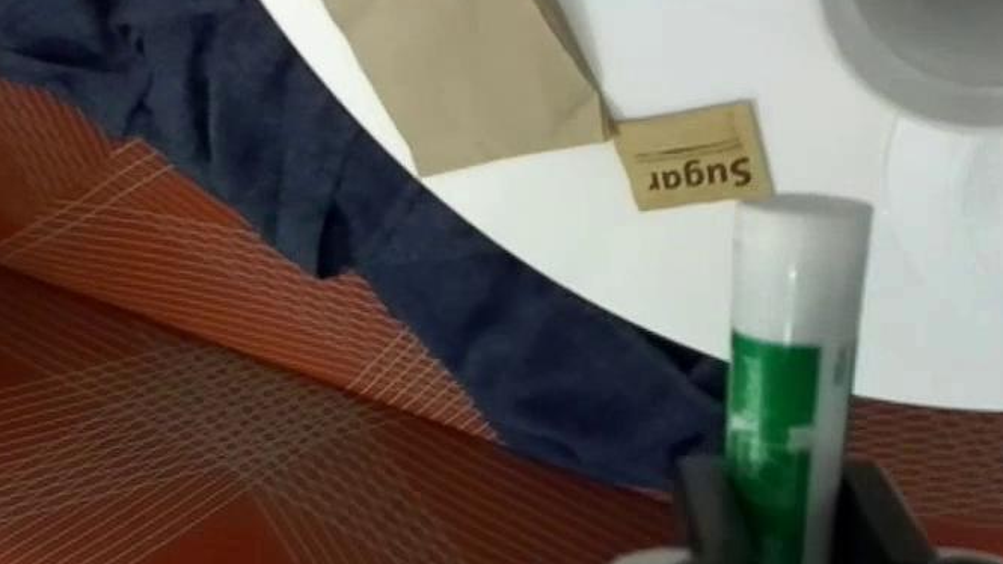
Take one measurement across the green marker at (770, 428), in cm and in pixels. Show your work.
Physical size ≈ 1.6 cm
Endpoints: (724, 423), (844, 436)
Size in the image = √((844 − 724)² + (436 − 423)²) = 121 px
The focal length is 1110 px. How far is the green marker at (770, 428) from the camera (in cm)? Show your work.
Depth = focal length × physical size / size in the image = 1110 × 1.6 / 121 = 14.7 cm
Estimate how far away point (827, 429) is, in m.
0.15
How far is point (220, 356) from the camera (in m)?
1.18
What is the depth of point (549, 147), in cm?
48.7
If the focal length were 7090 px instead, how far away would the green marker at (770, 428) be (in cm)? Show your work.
Depth = focal length × physical size / size in the image = 7090 × 1.6 / 121 = 93.8 cm
